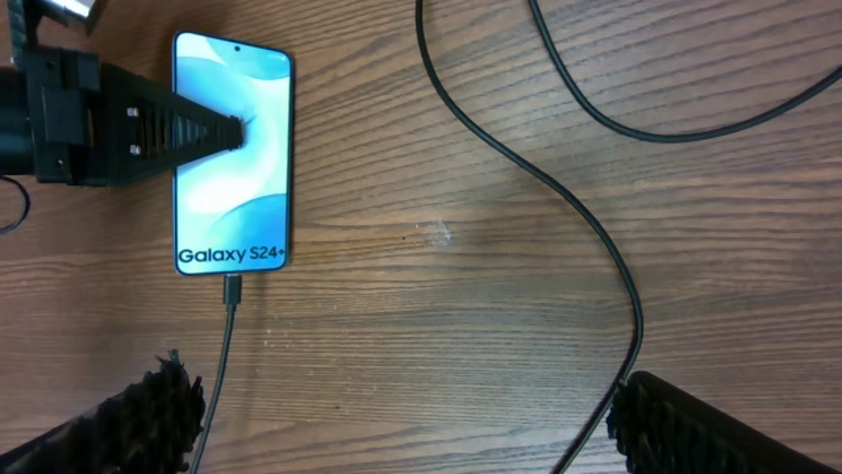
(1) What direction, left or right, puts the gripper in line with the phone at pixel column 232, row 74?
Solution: left
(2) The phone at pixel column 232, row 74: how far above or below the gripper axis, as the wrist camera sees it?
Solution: up: 51 mm
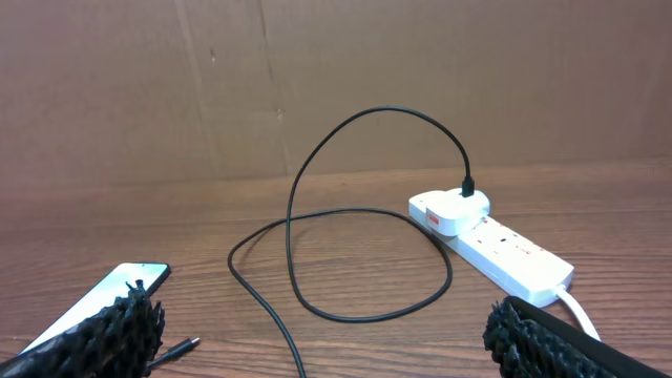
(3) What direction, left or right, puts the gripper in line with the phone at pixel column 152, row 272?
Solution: left
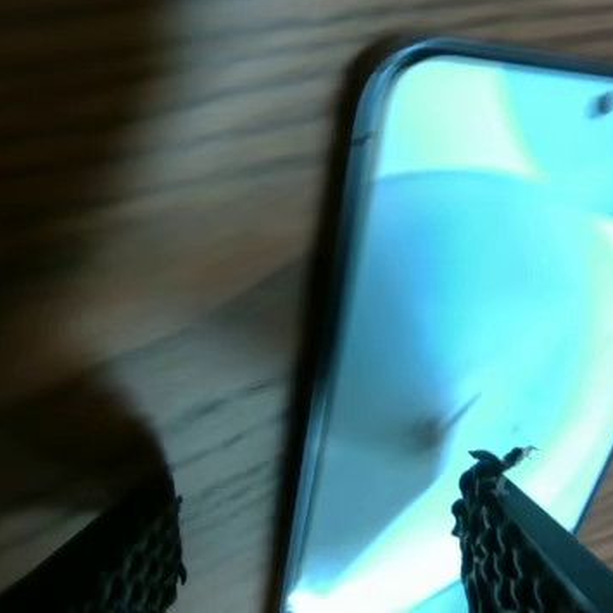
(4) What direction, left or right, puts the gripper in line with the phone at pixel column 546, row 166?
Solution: right
